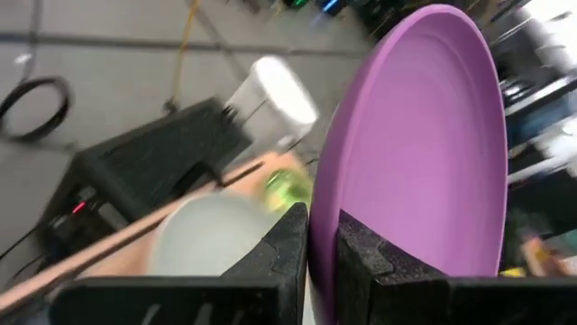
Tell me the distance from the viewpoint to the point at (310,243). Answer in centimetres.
Approximately 8.9cm
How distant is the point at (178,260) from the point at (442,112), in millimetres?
Approximately 231mm
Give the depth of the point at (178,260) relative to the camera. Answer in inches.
Approximately 9.7in
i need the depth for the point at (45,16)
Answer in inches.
Approximately 54.6in
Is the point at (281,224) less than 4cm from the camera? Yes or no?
No
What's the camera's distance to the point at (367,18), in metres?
Approximately 4.327m
